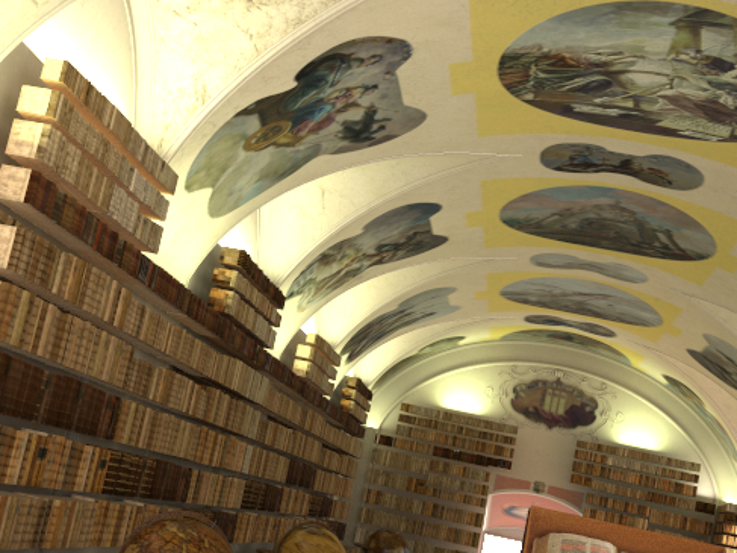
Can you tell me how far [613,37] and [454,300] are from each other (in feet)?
57.0

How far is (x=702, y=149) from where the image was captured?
1877cm

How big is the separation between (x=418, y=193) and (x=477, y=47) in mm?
6289

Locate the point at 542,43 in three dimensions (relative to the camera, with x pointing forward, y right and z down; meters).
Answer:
(15.81, 2.03, -2.73)

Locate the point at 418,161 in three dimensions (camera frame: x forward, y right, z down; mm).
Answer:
(20848, 766, -1786)

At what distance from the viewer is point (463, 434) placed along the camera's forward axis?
38.7m

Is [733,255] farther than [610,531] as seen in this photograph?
Yes

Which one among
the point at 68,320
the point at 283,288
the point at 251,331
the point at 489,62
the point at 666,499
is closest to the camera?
the point at 68,320

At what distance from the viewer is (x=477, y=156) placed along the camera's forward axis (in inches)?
810

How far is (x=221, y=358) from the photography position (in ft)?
61.0

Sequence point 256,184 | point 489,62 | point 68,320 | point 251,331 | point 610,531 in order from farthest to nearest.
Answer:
point 251,331 > point 256,184 > point 489,62 > point 68,320 > point 610,531

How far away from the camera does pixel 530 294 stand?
32.4 metres

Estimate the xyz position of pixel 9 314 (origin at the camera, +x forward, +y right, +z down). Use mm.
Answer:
(10794, -2925, 310)

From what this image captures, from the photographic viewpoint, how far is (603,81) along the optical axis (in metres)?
17.0

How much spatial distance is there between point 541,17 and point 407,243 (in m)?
10.6

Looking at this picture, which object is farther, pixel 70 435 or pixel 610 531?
pixel 70 435

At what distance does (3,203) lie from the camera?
11099 mm

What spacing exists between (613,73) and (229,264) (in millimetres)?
5881

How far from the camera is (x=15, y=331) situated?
11.0m

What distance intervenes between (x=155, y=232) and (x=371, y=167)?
7.24 m

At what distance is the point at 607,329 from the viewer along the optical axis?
35.2 meters

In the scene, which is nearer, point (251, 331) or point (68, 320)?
point (68, 320)

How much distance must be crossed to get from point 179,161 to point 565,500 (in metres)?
26.0
